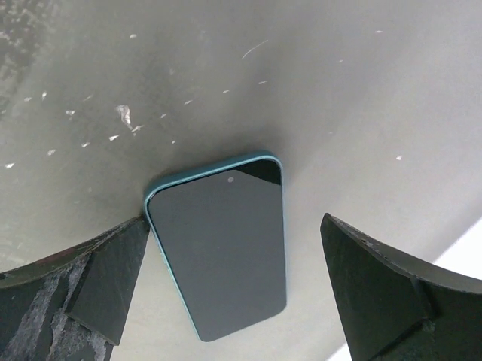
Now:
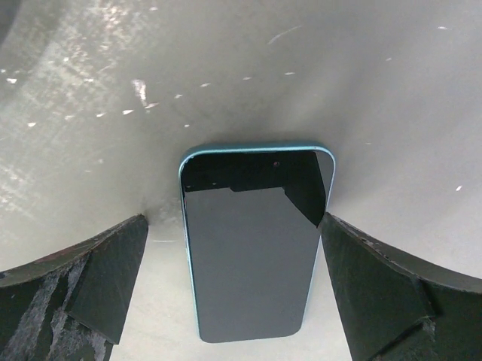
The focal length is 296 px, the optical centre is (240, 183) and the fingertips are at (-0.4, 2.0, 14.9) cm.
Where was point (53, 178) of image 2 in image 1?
[38, 216]
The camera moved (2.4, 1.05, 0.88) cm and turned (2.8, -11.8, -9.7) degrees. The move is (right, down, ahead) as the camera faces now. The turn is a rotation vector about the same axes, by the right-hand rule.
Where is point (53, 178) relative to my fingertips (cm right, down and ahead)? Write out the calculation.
Same point in image 1: (38, 216)
Lens distortion: small
Without the rotation = (38, 216) rotated by (-2.8, 11.8, 9.7) degrees = (113, 200)
Shift in x = 113 - 53 = 60 px
Pixels from centre = 113 - 240 = -127 px
Depth = (focal length * move right - pixels from centre * move ahead) / shift = (296 * 2.4 - (-127) * 0.88) / 60 = (710.4 - (-111.76)) / 60 = 822.16 / 60 = 13.7 cm
Right of the camera = (x - centre x) * depth / focal length = (53 - 240) * 13.7 / 296 = -8.7 cm
Down from the camera = (y - centre y) * depth / focal length = (178 - 183) * 13.7 / 296 = -0.2 cm
From the fingertips = (right, down, depth) - fingertips = (-8.7, -0.2, 13.7) - (-0.4, 2.0, 14.9) = (-8.3, -2.2, -1.2) cm
Between the fingers? no
